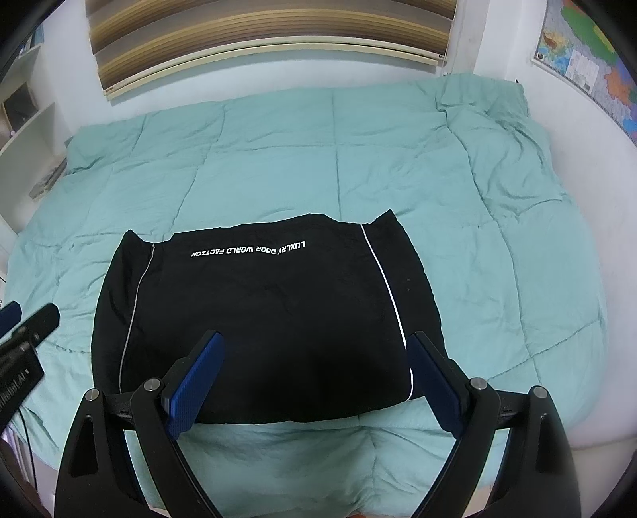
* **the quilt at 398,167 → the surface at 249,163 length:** 15 inches
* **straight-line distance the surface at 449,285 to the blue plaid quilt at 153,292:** No blue plaid quilt in this image
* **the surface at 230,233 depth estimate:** 17 inches
